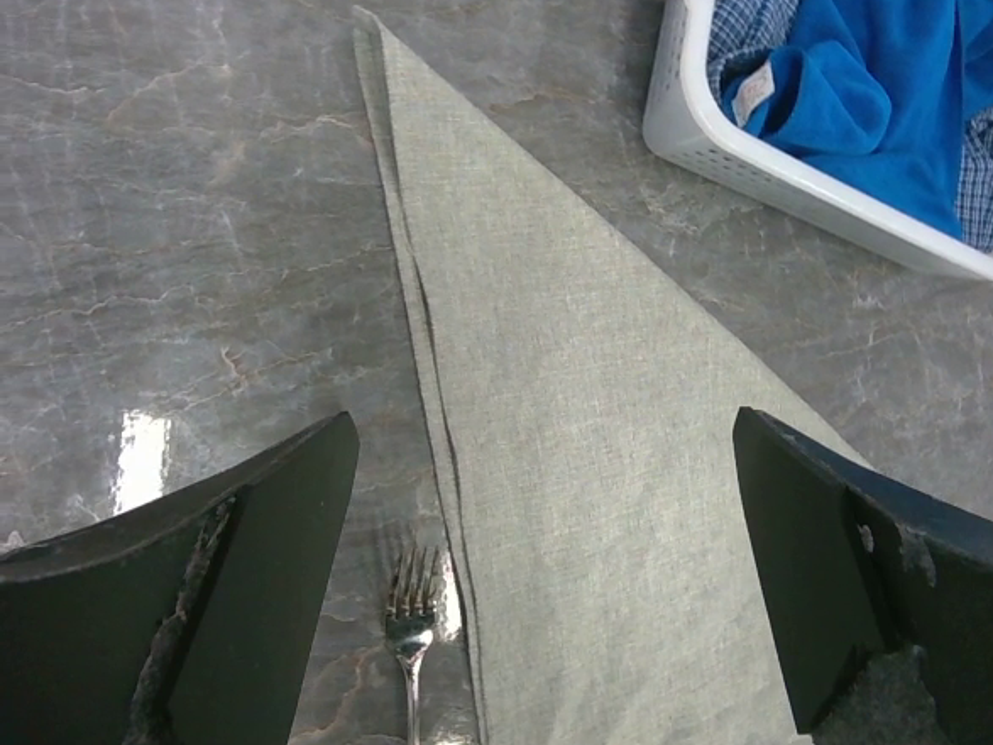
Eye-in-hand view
Fingertips: closer than 10 cm to the fork near <410, 607>?
=> no
